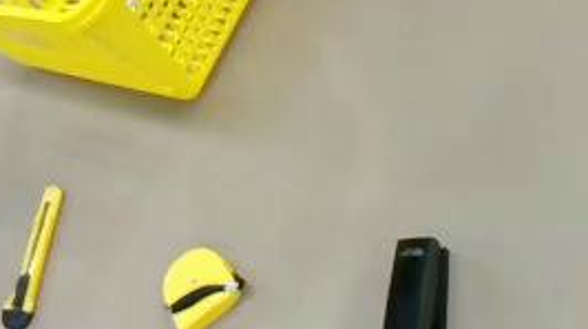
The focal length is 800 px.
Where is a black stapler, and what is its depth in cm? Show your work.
Position in the image: (414, 319)
Edge pixels: (383, 323), (445, 326)
Span in pixels = sqrt((445 - 383)^2 + (326 - 323)^2) = 62 px
Actual span ≈ 4.1 cm
Distance = focal length * actual span / span in pixels = 800 * 4.1 / 62 = 52.9 cm
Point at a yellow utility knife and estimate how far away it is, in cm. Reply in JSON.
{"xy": [34, 259], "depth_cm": 70.2}
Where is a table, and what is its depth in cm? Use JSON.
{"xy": [553, 102], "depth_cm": 60.2}
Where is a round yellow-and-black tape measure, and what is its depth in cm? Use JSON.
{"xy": [202, 290], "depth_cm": 61.3}
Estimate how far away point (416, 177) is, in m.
0.614
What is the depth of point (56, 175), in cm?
74.8
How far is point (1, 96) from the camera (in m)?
0.832
